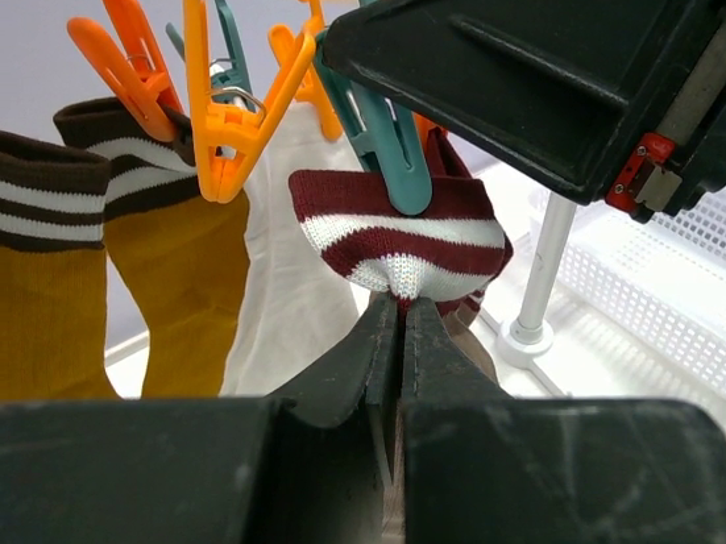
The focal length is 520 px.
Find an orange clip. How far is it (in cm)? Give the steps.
Position in the image: (136, 75)
Endpoints: (97, 73), (152, 34)
Size in the image = sqrt((152 - 97)^2 + (73 - 34)^2) = 67 px
Actual size: about 2.5 cm
Distance from the camera = focal length * actual size / size in the image = 520 * 2.5 / 67 = 19.4 cm
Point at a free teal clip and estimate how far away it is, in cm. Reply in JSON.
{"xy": [382, 135], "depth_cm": 13.9}
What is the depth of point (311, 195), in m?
0.144
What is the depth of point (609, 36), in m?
0.113
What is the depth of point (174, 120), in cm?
19.8
